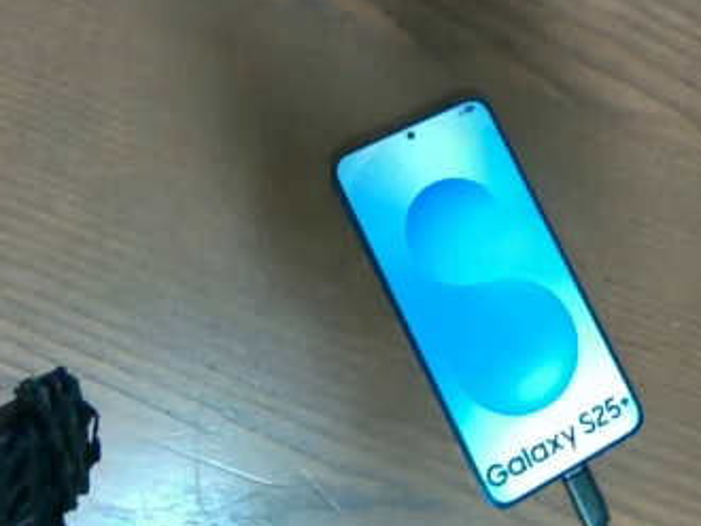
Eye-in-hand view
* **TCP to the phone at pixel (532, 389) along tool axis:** 0.146 metres.
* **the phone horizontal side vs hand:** Right.
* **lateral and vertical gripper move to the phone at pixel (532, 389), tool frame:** 0.049 metres right, 0.124 metres down.
